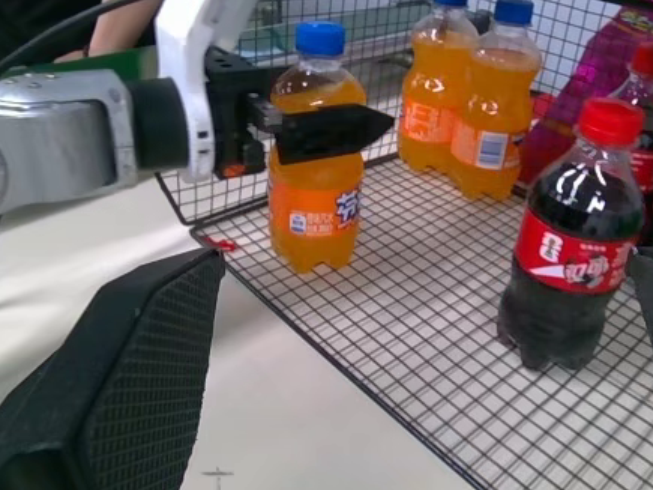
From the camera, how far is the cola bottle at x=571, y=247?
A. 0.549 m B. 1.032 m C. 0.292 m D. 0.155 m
C.
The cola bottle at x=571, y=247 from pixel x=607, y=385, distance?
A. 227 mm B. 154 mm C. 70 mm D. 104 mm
D.
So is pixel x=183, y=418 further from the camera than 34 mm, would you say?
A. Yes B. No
A.
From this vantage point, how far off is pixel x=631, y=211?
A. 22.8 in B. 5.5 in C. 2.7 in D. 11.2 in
D.
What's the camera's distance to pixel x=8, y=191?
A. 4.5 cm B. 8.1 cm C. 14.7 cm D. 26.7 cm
D.
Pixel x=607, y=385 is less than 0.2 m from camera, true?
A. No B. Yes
A.
